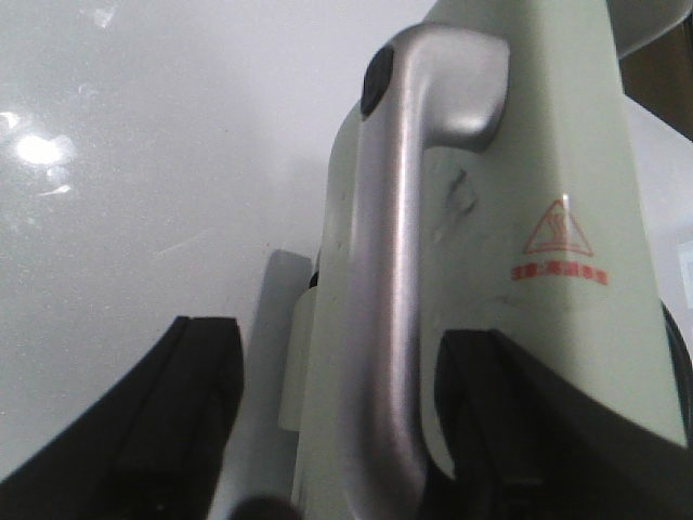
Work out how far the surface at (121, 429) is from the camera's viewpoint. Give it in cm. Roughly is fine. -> 8
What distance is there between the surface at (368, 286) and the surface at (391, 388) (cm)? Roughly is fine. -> 2
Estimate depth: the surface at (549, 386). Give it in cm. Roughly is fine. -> 9
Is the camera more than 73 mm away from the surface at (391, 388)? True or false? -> true
